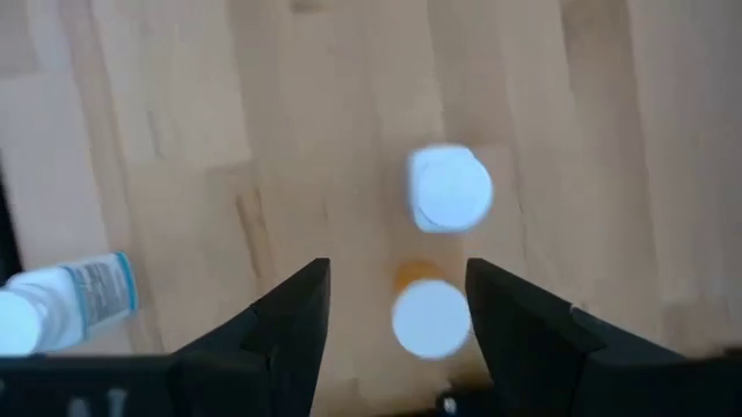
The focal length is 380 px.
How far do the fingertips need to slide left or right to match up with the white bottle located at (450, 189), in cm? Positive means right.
3.0
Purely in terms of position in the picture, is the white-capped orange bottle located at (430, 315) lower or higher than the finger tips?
lower
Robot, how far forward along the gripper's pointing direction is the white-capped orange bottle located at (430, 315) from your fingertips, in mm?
81
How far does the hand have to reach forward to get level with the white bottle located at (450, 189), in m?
0.084
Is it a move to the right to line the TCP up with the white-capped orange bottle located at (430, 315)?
yes
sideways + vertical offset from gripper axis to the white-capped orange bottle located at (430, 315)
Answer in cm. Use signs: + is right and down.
[2.4, 7.8]
